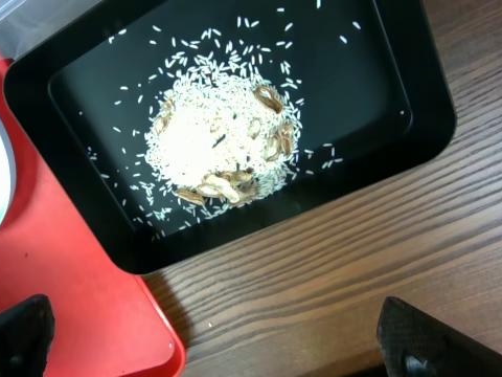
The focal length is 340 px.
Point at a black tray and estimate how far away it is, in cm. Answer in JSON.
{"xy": [378, 109], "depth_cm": 25.1}
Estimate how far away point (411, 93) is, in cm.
24.1
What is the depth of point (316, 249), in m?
0.301
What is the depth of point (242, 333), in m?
0.344
